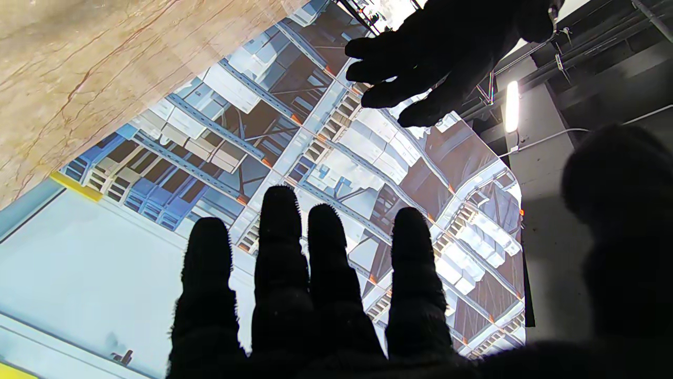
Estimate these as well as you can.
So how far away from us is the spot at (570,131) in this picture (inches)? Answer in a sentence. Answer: Relative to the camera, the spot at (570,131) sits at a depth of 122.6 in.
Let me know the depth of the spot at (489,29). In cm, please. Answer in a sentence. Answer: The z-distance from the camera to the spot at (489,29) is 22.0 cm.
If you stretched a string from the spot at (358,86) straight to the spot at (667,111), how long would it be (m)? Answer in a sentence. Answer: Measured point to point, the spot at (358,86) and the spot at (667,111) are 3.735 m apart.
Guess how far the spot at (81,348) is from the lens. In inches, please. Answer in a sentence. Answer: From the lens, the spot at (81,348) is about 13.7 in away.
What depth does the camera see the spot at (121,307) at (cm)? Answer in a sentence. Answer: The range from the camera to the spot at (121,307) is 38.3 cm.
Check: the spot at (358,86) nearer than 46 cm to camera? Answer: no
